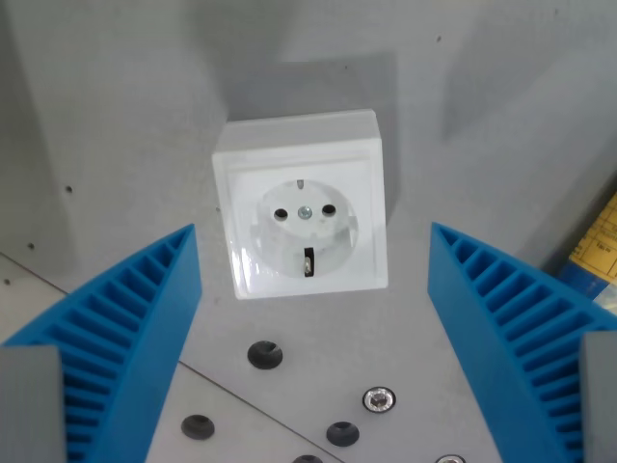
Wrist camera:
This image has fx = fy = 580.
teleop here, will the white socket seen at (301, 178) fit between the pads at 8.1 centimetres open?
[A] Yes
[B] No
[A]
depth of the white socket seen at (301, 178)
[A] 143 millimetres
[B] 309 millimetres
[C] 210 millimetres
[C]
